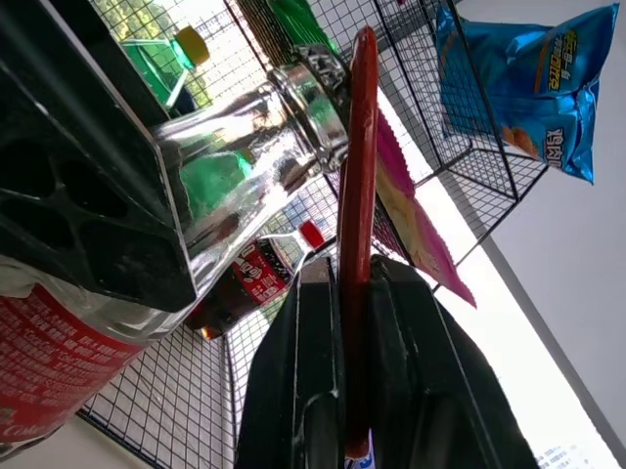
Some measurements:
The depth of pixel [407, 365] is 6.2 cm.
Measured from the camera, the farther of pixel [287, 138] and pixel [473, 384] is pixel [287, 138].
A straight line from pixel [119, 291] to pixel [287, 138] would be 5.4 cm long.
The camera sees pixel [270, 90] at a depth of 9.9 cm.
